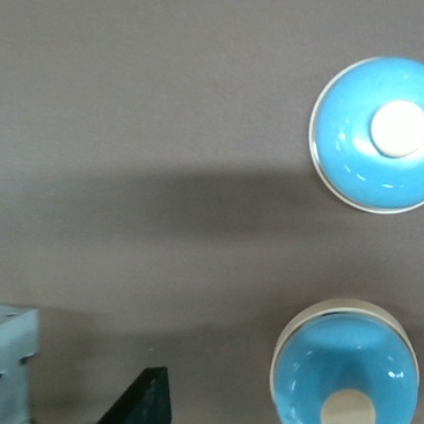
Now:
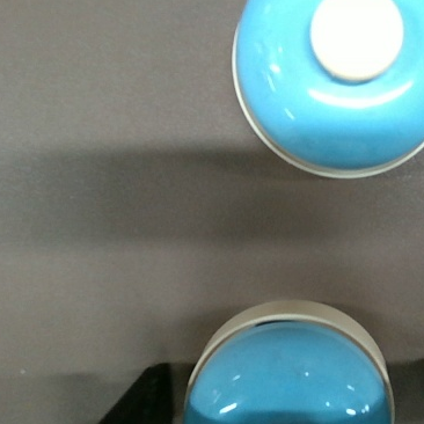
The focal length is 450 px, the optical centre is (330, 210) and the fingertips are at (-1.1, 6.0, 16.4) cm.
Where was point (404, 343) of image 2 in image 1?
out of view
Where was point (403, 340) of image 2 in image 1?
out of view
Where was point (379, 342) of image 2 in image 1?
[407, 329]
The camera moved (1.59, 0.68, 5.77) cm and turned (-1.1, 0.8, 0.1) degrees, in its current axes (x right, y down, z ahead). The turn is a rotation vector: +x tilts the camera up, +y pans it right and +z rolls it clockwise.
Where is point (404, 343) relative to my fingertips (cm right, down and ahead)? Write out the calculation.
In image 1: out of view, so can't triangulate
Depth: about 14.4 cm
Right of the camera = (x - centre x) * depth / focal length = (404 - 330) * 14.4 / 450 = 2.4 cm
Down from the camera = (y - centre y) * depth / focal length = (343 - 210) * 14.4 / 450 = 4.3 cm
From the fingertips = (right, down, depth) - fingertips = (2.4, 4.3, 14.4) - (-1.1, 6.0, 16.4) = (3.5, -1.7, -2.0) cm
Is that point where the fingertips would close? no
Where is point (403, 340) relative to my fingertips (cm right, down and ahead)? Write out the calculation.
In image 1: out of view, so can't triangulate
Depth: about 14.4 cm
Right of the camera = (x - centre x) * depth / focal length = (403 - 330) * 14.4 / 450 = 2.3 cm
Down from the camera = (y - centre y) * depth / focal length = (340 - 210) * 14.4 / 450 = 4.2 cm
From the fingertips = (right, down, depth) - fingertips = (2.3, 4.2, 14.4) - (-1.1, 6.0, 16.4) = (3.4, -1.8, -2.0) cm
Is that point where the fingertips would close? no
